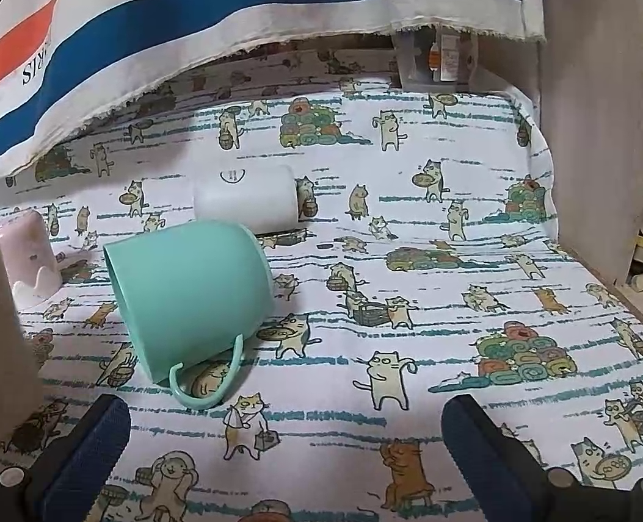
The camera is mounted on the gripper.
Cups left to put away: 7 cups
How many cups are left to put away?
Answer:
7 cups
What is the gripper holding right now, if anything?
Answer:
Nothing
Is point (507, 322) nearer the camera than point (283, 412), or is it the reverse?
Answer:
Should be point (283, 412).
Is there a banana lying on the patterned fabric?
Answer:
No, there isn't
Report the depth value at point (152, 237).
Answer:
It's 20.3 cm away.
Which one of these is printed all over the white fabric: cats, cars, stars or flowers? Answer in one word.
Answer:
Cats
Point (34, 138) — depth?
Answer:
About 36.2 cm from the camera.
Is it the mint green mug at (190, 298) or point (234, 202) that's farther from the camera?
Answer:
It would be point (234, 202).
